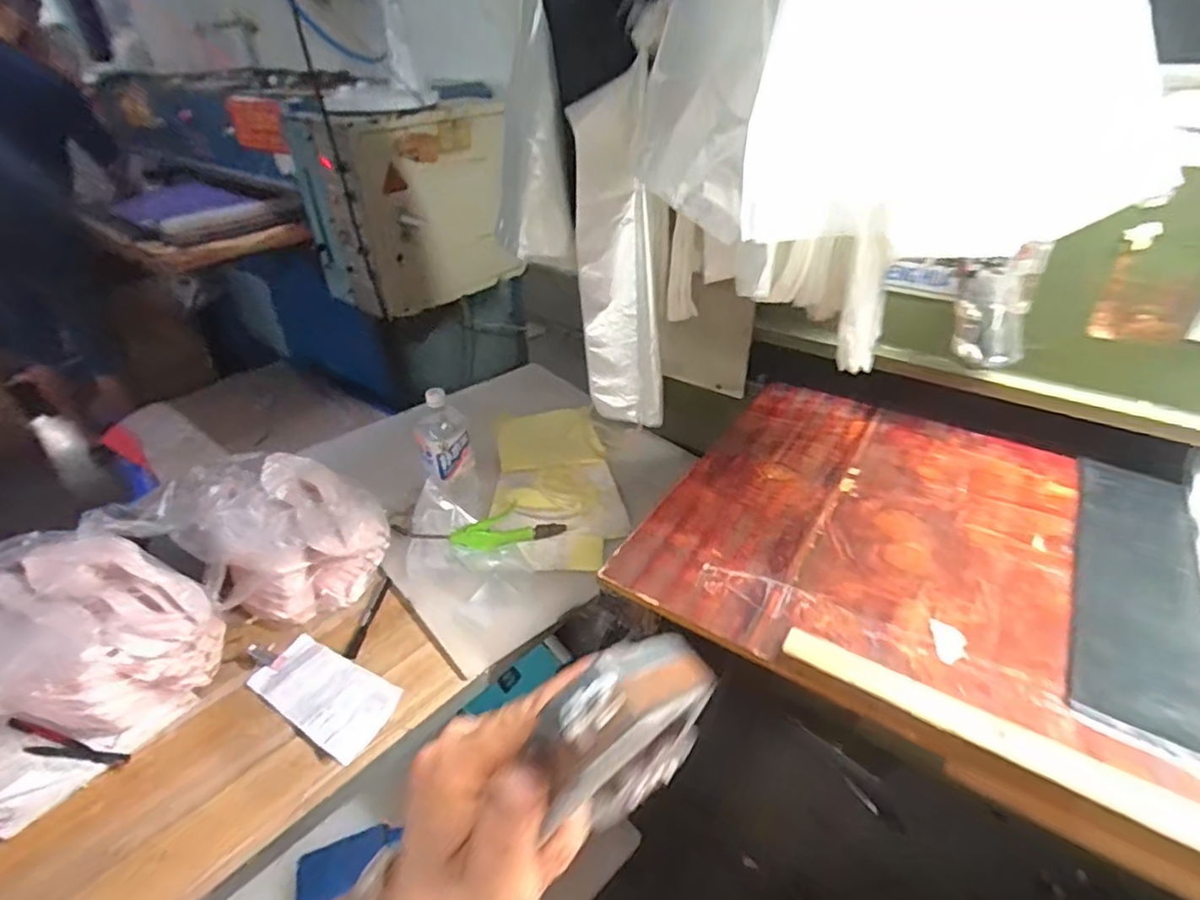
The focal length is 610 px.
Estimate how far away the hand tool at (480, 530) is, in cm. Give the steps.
Edges: (391, 525), (567, 528)
Real size across the view ≈ 28.2 cm
Size in pixels = √((567 − 391)² + (528 − 525)²) = 176 px
Distance from the camera = focal length × real size / size in pixels = 610 × 28.2 / 176 = 97.7 cm
